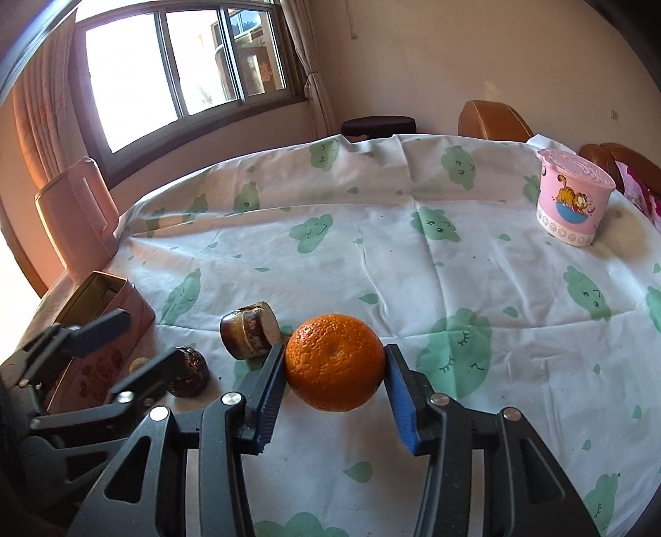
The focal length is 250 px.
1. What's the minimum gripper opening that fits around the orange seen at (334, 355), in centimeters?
4.2cm
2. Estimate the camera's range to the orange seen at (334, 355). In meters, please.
0.100m
